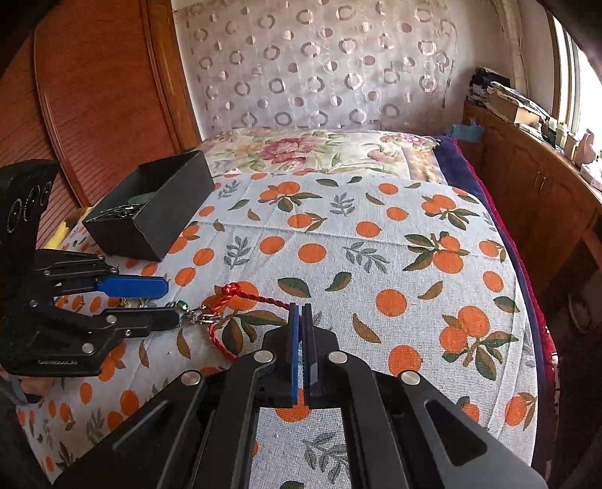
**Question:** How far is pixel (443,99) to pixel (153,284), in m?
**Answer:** 2.152 meters

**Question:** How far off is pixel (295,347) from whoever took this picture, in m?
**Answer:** 0.084 meters

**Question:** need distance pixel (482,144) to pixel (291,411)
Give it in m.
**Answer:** 1.852 meters

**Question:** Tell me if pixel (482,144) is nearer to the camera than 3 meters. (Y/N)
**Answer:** Y

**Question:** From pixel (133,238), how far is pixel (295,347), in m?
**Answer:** 0.184 meters

